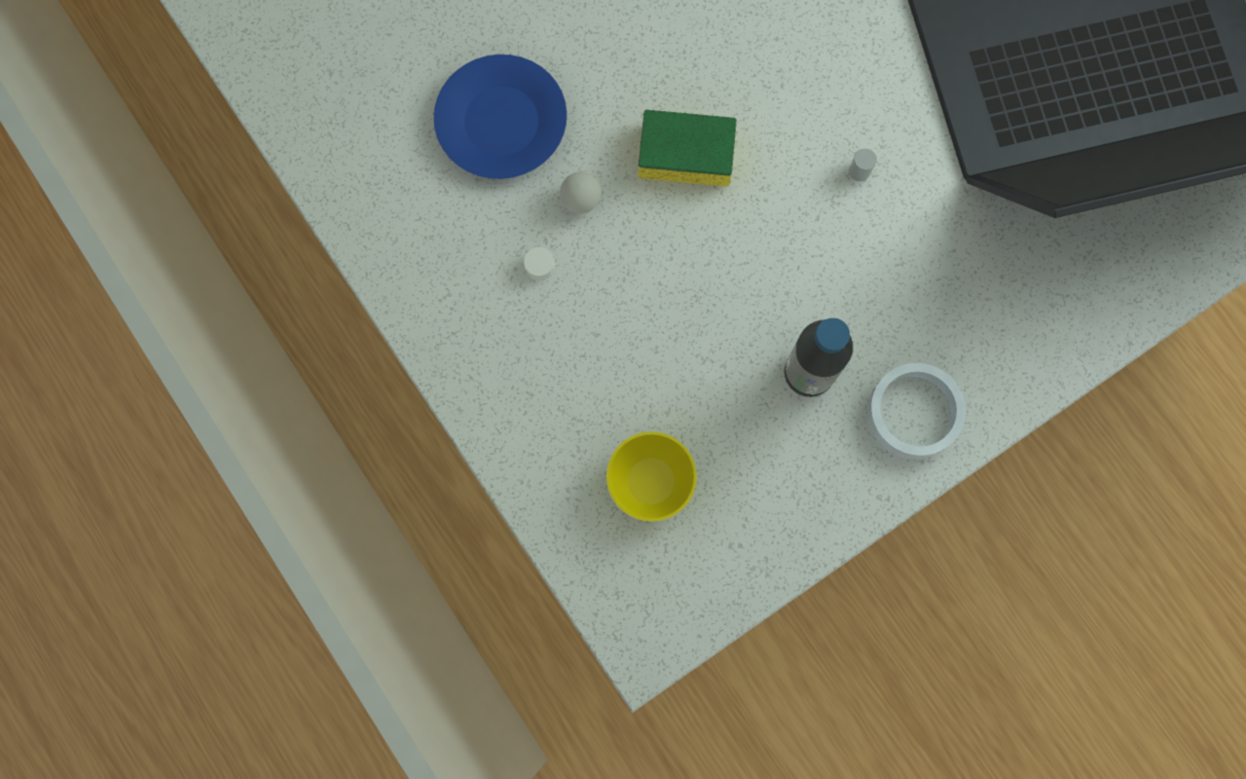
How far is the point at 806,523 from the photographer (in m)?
1.29

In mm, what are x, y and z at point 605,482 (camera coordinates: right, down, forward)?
(-17, 93, 1301)

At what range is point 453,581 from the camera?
210.5 centimetres

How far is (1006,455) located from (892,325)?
90.3cm

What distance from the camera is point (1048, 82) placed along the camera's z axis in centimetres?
137.3

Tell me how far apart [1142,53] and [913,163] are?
0.27 m

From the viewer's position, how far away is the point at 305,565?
1153 millimetres

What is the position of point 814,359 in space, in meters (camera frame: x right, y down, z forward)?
(0.177, -0.027, 1.200)

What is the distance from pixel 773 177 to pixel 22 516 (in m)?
1.44

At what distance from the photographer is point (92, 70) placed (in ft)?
6.95

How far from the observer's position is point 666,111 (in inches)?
52.88

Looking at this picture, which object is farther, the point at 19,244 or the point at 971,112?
the point at 19,244

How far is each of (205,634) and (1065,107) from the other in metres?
1.52

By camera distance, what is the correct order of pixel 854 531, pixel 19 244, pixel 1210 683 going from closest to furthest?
pixel 854 531
pixel 1210 683
pixel 19 244

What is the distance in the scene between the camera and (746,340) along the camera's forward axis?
1330 mm

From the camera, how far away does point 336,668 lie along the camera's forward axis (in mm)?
2077
